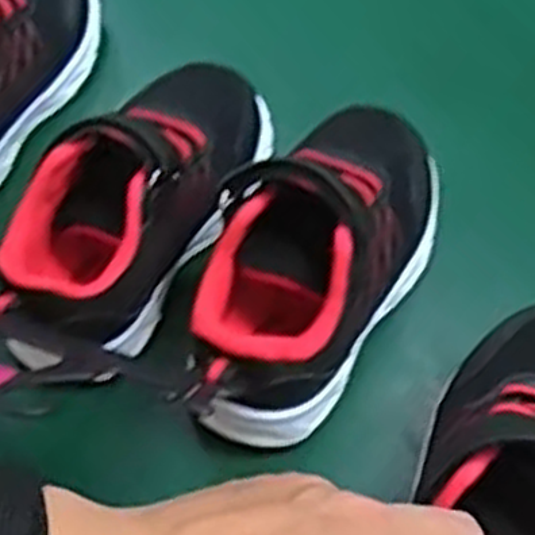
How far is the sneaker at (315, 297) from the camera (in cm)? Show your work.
Opposite edges: (400, 116), (198, 422)
True span across the view ≈ 14.2 cm
Apparent span = √((400 - 198)² + (422 - 116)²) = 367 px
Focal length ≈ 1020 px
Distance = focal length · true span / apparent span = 1020 · 14.2 / 367 = 39.5 cm
